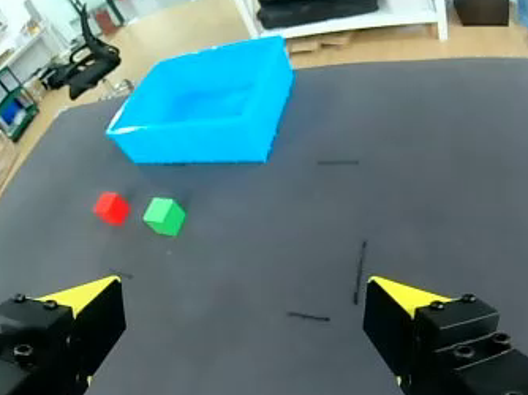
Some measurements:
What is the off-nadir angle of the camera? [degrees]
41
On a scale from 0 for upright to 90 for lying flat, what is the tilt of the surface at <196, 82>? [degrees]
7
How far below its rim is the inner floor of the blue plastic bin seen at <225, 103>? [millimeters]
70
